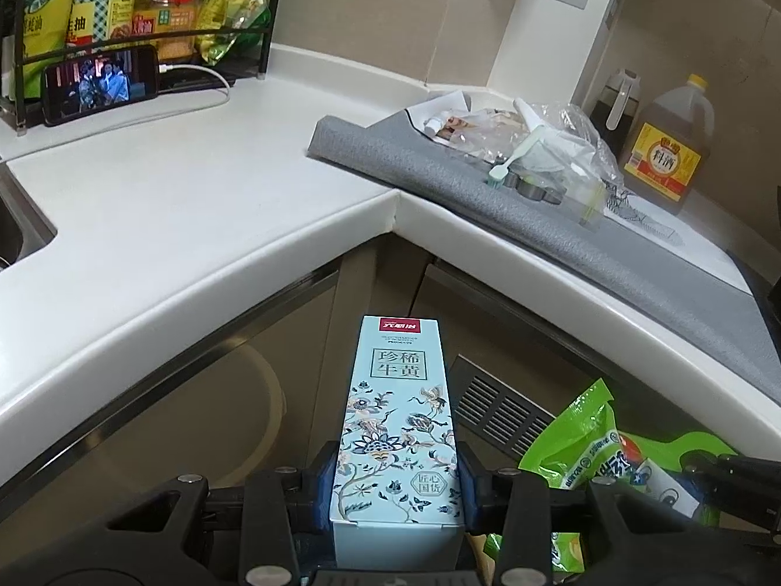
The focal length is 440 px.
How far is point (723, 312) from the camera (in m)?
0.347
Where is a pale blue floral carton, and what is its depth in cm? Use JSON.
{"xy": [396, 508], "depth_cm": 11.6}
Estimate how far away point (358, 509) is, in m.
0.115
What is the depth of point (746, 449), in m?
0.273
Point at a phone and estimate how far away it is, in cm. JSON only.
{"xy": [78, 87], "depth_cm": 33.3}
